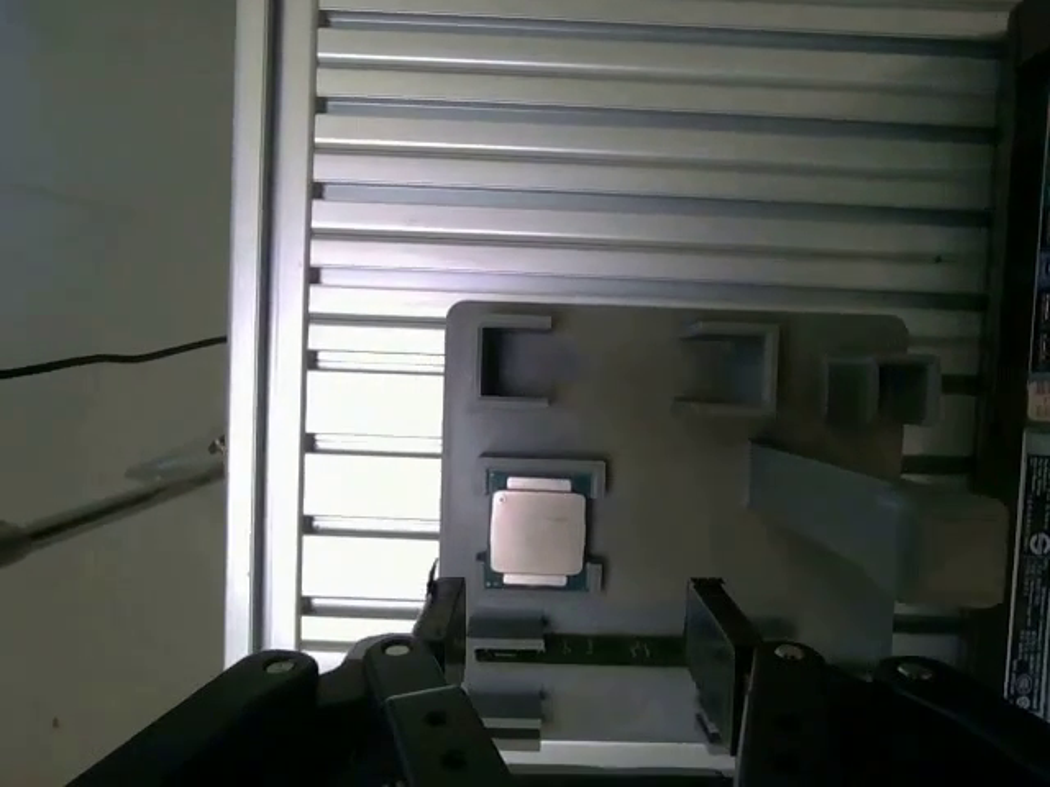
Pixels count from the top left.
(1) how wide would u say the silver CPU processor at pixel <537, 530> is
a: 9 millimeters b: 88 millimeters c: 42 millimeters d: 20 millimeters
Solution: c: 42 millimeters
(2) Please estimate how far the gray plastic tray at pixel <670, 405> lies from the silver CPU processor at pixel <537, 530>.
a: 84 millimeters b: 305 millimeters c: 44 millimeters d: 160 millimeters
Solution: a: 84 millimeters
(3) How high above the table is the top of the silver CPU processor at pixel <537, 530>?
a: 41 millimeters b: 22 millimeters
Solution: b: 22 millimeters
